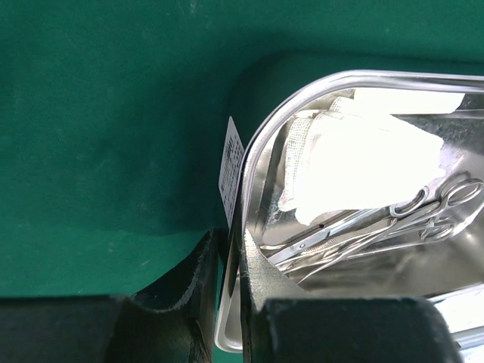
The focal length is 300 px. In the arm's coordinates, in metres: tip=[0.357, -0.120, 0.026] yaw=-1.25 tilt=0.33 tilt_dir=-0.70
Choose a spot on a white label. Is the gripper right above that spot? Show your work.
White label: at (232, 155)
Where the gripper would land: (226, 220)
Error right in the picture ≈ 0.000 m
Error up in the picture ≈ 0.048 m
Picture right, in the arm's axes = (cos(yaw), sin(yaw)) = (cos(-1.25), sin(-1.25)) = (0.315, -0.949)
Picture up, in the arm's axes = (-sin(yaw), cos(yaw)) = (0.949, 0.315)
Move = error right × picture right + error up × picture up = 0.000 × (0.315, -0.949) + 0.048 × (0.949, 0.315) = (0.046, 0.015) m
Target = tip + move = (0.357, -0.120) + (0.046, 0.015) = (0.403, -0.105) m
Distance to move = √(0.046² + 0.015²) = 0.048 m
Lined up (within 0.02 m)? 0.048 ≥ 0.02, so no
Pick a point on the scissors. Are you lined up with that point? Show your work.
Scissors: at (419, 217)
Where the gripper would land: (226, 220)
Error right in the picture ≈ 0.140 m
Error up in the picture ≈ -0.037 m
Picture right, in the arm's axes = (cos(yaw), sin(yaw)) = (cos(-1.25), sin(-1.25)) = (0.315, -0.949)
Picture up, in the arm's axes = (-sin(yaw), cos(yaw)) = (0.949, 0.315)
Move = error right × picture right + error up × picture up = 0.140 × (0.315, -0.949) + (-0.037) × (0.949, 0.315) = (0.009, -0.145) m
Target = tip + move = (0.357, -0.120) + (0.009, -0.145) = (0.366, -0.265) m
Distance to move = √(0.009² + (-0.145)²) = 0.145 m
Lined up (within 0.02 m)? 0.145 ≥ 0.02, so no
